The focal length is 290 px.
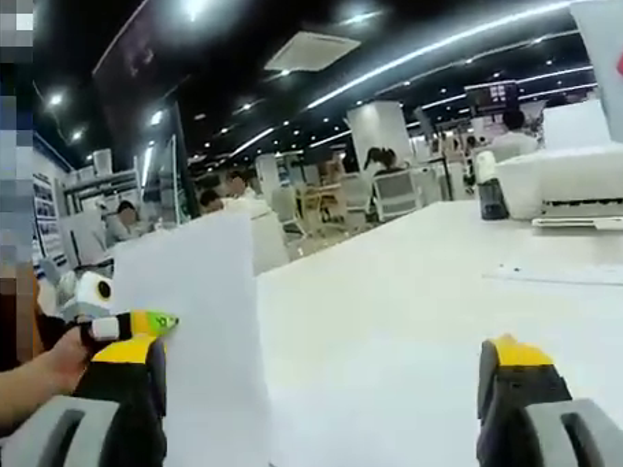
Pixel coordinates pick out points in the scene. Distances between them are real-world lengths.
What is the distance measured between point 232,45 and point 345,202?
265.5 cm

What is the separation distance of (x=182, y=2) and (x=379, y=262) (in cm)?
83.1

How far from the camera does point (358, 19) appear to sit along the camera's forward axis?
258.0 cm

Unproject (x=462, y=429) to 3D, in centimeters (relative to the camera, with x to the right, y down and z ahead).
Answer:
(10.7, 14.6, 15.3)

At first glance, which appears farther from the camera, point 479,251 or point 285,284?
point 285,284

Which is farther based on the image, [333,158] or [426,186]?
[333,158]

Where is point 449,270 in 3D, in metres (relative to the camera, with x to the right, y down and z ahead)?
(0.228, 0.064, 0.436)

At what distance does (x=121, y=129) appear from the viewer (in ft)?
2.68

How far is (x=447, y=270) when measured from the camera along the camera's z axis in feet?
1.45

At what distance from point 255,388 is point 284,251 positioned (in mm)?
1935

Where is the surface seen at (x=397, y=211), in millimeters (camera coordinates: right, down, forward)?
(937, -233, 3038)

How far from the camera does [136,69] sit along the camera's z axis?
657 mm

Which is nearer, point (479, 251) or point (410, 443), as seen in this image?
point (410, 443)

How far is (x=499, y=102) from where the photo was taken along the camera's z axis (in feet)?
7.38

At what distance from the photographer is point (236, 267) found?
0.941 ft

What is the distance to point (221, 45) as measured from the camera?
2602mm

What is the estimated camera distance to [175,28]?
0.55m

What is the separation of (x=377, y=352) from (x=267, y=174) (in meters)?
5.01

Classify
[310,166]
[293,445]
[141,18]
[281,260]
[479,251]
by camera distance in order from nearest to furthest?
1. [293,445]
2. [479,251]
3. [141,18]
4. [281,260]
5. [310,166]

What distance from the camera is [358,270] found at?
0.56 meters

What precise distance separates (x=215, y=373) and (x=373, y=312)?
8.78 inches

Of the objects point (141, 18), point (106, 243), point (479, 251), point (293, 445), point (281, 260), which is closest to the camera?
point (293, 445)

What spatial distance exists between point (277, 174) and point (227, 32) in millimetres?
2940
